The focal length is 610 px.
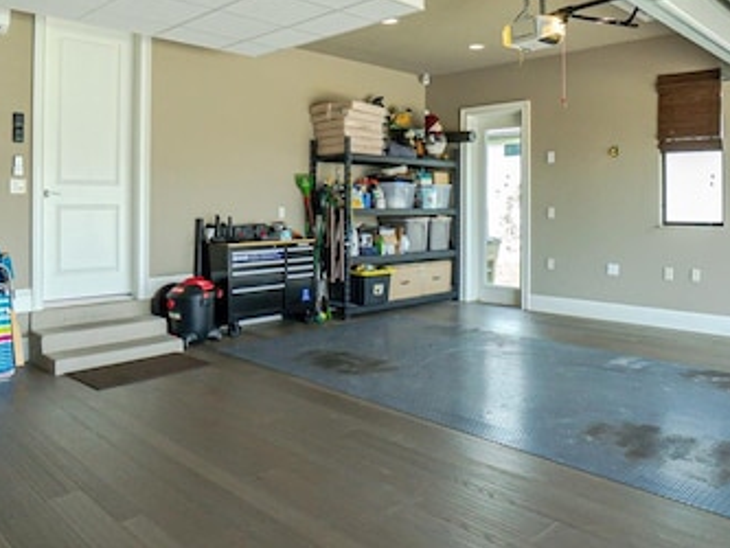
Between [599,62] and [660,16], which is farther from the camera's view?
[599,62]

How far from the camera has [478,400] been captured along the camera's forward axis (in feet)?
12.6

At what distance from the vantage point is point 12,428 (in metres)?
3.53

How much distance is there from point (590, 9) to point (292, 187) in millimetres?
3538

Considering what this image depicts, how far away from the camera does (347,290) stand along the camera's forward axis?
6.65m

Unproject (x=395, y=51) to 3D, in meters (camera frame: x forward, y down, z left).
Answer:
(6.55, -2.48, -0.36)

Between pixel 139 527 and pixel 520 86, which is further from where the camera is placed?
pixel 520 86

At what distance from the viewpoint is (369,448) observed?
124 inches

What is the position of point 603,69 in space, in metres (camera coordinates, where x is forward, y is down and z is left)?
(6.20, -2.21, -2.58)

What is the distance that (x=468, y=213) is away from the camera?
25.7 ft

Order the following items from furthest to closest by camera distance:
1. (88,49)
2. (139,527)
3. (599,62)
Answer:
(599,62) → (88,49) → (139,527)

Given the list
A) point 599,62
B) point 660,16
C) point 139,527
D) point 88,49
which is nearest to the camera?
point 139,527

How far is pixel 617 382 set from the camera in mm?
4157

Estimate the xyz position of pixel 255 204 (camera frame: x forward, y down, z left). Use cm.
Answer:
(647, -75, 112)

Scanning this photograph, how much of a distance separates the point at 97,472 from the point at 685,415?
309 cm

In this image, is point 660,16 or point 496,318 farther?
point 496,318

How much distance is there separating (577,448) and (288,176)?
14.9 ft

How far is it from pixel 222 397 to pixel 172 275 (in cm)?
226

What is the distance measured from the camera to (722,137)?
5454 mm

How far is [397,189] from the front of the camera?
23.5ft

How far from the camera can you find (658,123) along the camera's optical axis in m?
5.83

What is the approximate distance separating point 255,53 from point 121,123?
1340 millimetres

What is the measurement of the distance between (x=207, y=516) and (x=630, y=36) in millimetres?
5649
